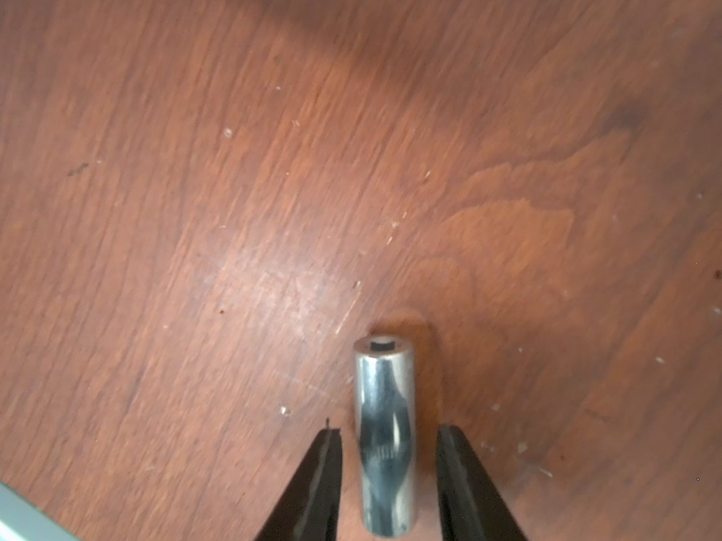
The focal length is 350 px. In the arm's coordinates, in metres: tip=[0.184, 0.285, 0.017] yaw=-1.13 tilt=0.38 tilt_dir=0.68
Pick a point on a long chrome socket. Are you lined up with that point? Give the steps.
Long chrome socket: at (383, 355)
Where the gripper would land: (394, 451)
Gap right in the image ≈ -0.004 m
Gap up in the image ≈ 0.025 m
Image right, in the arm's axes = (cos(yaw), sin(yaw)) = (cos(-1.13), sin(-1.13)) = (0.427, -0.904)
Image up, in the arm's axes = (-sin(yaw), cos(yaw)) = (0.904, 0.427)
Move = gap right · image right + gap up · image up = -0.004 · (0.427, -0.904) + 0.025 · (0.904, 0.427) = (0.021, 0.014) m
Target = tip + move = (0.184, 0.285) + (0.021, 0.014) = (0.205, 0.299) m
Distance to move = √(0.021² + 0.014²) = 0.025 m
Lined up (within 0.02 m)? 0.025 ≥ 0.02, so no
